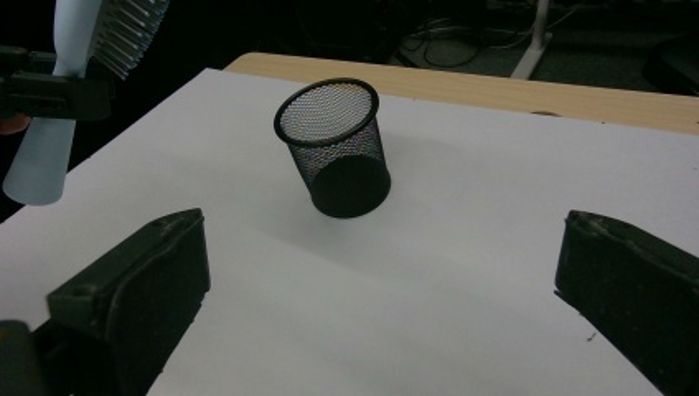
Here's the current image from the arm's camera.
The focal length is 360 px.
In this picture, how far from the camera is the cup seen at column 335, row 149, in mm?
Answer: Approx. 279 millimetres
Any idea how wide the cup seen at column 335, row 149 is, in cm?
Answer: Approx. 7.6 centimetres
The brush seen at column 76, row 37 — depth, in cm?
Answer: Approx. 17.1 centimetres
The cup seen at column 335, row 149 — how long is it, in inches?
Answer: Approx. 5.0 inches
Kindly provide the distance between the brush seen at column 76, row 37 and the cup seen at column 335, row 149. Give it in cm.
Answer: Approx. 16.7 centimetres
